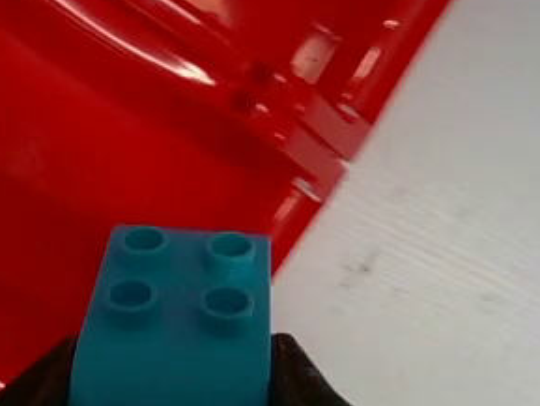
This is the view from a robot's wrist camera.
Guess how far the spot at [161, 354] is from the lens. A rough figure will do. 5 inches
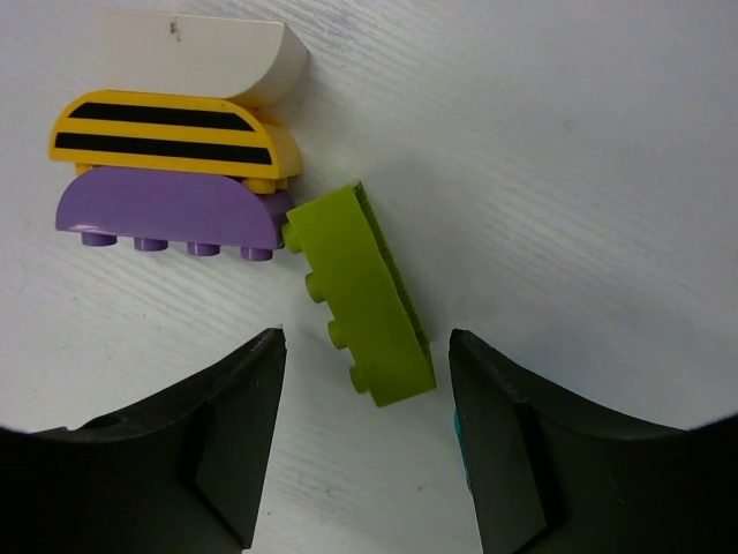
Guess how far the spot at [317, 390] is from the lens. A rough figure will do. 7 inches
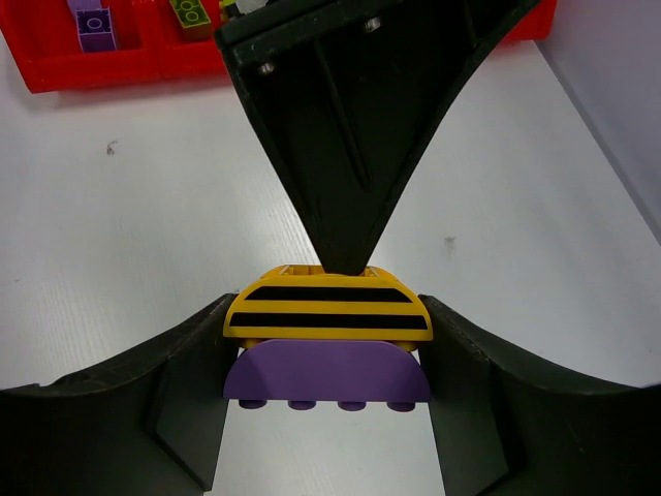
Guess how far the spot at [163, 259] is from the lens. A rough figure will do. 15 inches
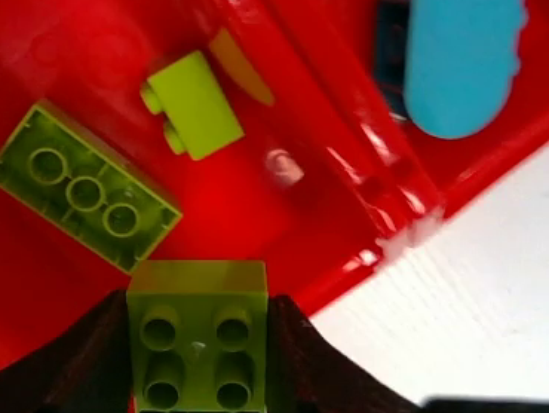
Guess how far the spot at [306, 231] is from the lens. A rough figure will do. 9 inches
